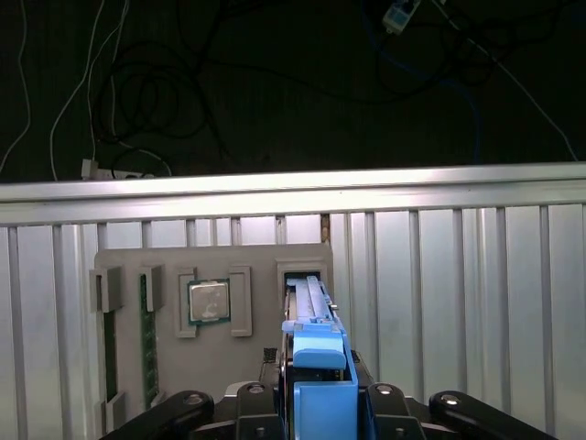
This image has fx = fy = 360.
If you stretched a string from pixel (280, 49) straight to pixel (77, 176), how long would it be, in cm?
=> 76.4 cm
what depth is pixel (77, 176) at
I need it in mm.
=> 1150 mm
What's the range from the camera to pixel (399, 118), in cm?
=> 115.0 cm
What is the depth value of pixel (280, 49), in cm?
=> 114.2 cm
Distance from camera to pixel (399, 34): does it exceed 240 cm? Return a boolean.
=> false
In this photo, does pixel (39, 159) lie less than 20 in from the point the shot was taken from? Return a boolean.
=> false
